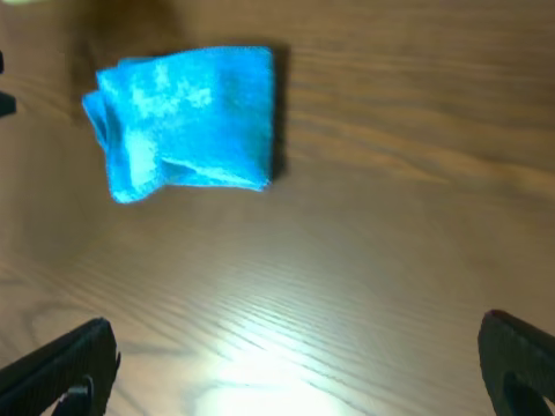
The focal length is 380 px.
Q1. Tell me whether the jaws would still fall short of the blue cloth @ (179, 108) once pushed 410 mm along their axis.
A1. nope

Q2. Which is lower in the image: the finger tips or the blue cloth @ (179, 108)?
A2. the finger tips

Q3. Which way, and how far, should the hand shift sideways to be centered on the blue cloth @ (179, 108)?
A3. 0.085 m left

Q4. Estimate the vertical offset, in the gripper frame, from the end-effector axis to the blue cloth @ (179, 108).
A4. 0.020 m up

